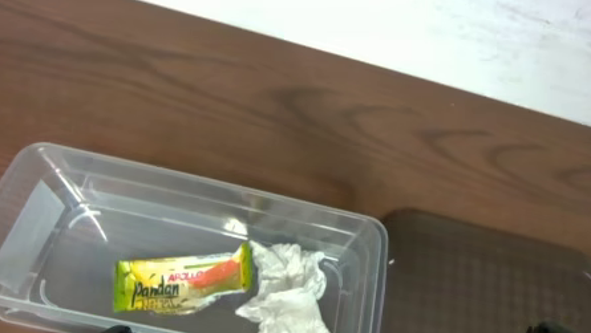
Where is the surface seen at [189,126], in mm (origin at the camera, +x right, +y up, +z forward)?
(-127, 47, 536)

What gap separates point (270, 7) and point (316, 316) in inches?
15.90

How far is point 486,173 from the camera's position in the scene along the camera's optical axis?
21.85 inches

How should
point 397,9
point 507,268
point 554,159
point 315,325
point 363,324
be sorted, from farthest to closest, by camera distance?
point 554,159, point 397,9, point 507,268, point 315,325, point 363,324

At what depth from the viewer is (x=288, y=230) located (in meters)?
0.428

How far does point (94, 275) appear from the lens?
426mm

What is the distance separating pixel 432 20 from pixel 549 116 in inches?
9.75

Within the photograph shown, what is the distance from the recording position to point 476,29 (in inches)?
21.27

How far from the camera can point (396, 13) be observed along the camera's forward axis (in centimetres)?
55.1

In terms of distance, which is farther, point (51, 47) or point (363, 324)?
point (51, 47)

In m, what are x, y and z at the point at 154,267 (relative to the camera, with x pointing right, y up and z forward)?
(-0.134, -0.097, 0.418)

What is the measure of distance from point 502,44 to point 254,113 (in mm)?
332

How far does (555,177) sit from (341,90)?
31.9 cm

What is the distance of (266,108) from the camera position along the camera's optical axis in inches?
22.21

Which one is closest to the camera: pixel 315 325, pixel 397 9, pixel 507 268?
pixel 315 325

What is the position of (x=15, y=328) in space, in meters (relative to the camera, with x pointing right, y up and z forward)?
(-0.253, -0.147, 0.399)

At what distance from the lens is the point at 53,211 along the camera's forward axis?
0.429 m

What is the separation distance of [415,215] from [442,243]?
4.6 cm

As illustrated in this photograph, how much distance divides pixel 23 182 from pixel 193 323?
0.623ft

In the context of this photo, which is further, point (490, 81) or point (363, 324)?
point (490, 81)

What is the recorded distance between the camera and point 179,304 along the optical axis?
0.410 meters

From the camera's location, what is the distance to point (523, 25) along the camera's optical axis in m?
0.519

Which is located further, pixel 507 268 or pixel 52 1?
pixel 52 1
